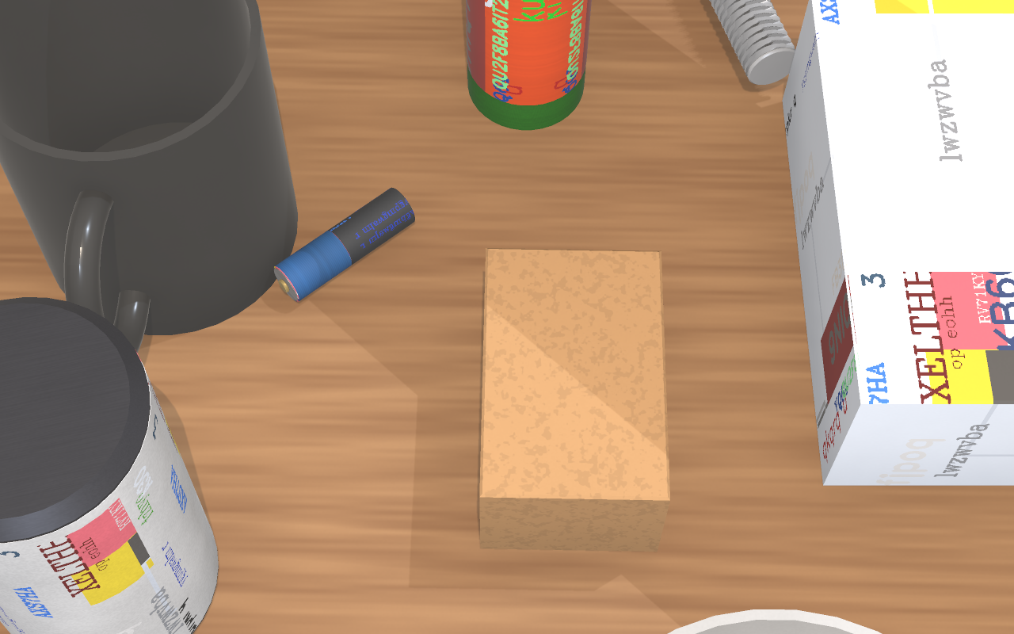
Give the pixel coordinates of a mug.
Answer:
(163,197)

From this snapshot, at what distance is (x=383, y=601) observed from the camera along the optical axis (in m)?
0.495

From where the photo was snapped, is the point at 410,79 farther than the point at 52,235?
Yes

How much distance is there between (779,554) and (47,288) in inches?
10.19

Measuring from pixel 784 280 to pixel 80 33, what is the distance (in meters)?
0.248

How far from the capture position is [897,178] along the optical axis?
498 millimetres

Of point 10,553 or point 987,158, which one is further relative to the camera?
point 987,158

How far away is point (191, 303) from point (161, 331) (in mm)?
20

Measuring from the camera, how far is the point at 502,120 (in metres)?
0.578

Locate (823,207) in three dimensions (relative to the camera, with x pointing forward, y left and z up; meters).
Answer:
(0.514, -0.101, 0.035)

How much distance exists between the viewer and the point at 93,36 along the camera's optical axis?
1.725 feet

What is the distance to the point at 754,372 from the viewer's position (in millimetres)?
534

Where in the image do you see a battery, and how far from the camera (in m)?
(344,244), 0.541 m

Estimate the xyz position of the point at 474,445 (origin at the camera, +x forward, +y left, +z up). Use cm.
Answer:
(52.0, 1.0, -4.2)

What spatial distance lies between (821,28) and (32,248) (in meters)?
0.276

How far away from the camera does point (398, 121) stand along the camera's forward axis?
58.1cm

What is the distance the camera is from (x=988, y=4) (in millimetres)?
531

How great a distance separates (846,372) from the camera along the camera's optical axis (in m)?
0.480

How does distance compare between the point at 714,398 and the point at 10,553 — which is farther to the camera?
the point at 714,398
